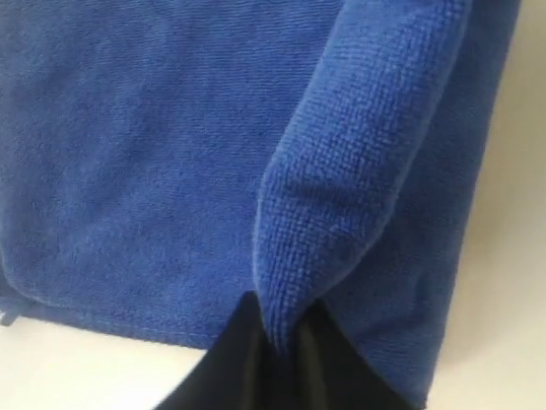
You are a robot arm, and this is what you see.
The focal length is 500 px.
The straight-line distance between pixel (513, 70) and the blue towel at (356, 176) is 9.4cm.
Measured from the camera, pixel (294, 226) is 10.6cm away.
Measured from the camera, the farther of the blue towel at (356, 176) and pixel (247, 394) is the blue towel at (356, 176).
